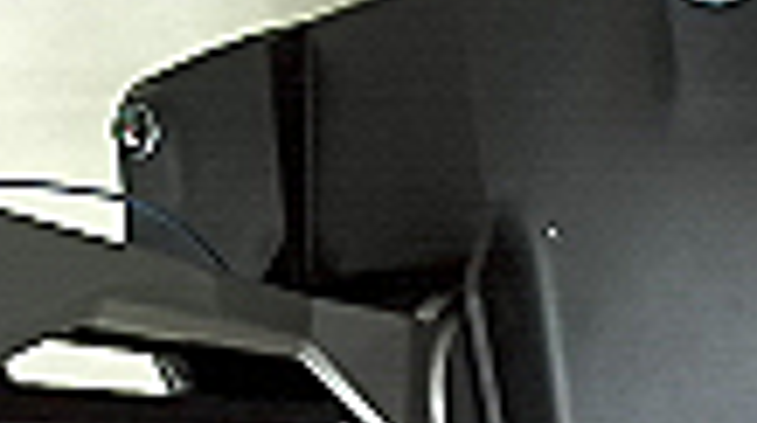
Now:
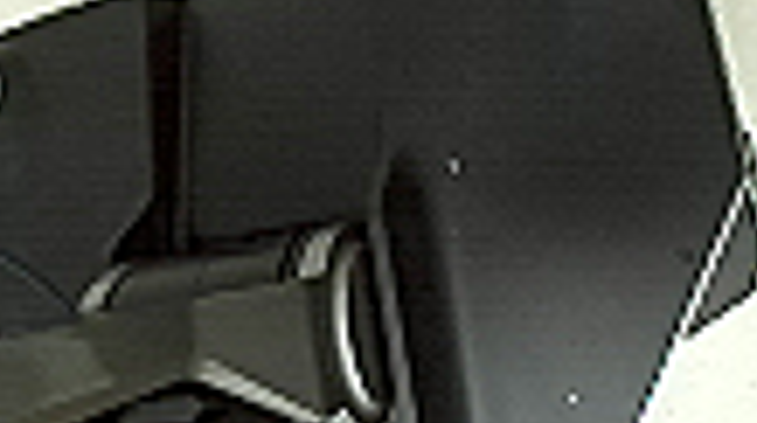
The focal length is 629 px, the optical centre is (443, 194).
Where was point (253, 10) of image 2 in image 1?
[366, 43]
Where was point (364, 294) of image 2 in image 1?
[462, 371]
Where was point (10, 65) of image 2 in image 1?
[163, 106]
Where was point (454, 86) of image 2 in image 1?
[556, 151]
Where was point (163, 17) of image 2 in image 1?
[285, 54]
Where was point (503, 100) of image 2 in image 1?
[606, 169]
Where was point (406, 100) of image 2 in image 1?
[507, 163]
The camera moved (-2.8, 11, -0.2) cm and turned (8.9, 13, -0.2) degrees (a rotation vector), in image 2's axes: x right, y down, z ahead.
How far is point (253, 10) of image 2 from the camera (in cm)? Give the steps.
Same point in image 1: (366, 43)
Lens distortion: small
Without the rotation = (366, 43) rotated by (-8.9, -13, 0.2) degrees = (218, 138)
Parallax in y = 138 − 10 = 128 px
Pixels from centre = 138 − 194 = -56 px
Depth = (focal length × move down − pixels from centre × move ahead) / parallax = (629 × 11 − (-56) × (-0.2)) / 128 = (6919 − 11.2) / 128 = 6907.8 / 128 = 54.0 cm
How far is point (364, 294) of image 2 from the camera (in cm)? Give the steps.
Same point in image 1: (462, 371)
Lens distortion: small
Without the rotation = (462, 371) rotated by (-8.9, -13, 0.2) degrees = (313, 487)
Parallax in y = 487 − 294 = 193 px
Pixels from centre = 487 − 194 = 293 px
Depth = (focal length × move down − pixels from centre × move ahead) / parallax = (629 × 11 − 293 × (-0.2)) / 193 = (6919 − (-58.6)) / 193 = 6977.6 / 193 = 36.2 cm
